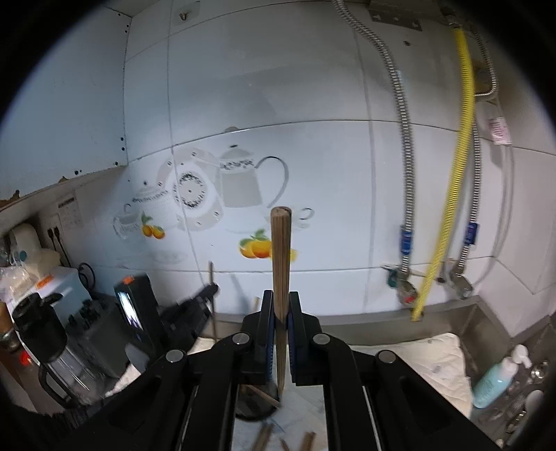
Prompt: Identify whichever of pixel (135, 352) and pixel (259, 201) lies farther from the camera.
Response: Pixel (259, 201).

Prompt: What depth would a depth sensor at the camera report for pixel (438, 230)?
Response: 30.6 cm.

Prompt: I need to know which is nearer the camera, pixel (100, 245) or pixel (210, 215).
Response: Pixel (210, 215).

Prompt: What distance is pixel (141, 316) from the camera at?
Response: 18.8 cm.

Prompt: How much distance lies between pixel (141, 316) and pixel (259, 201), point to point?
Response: 24.4 cm.

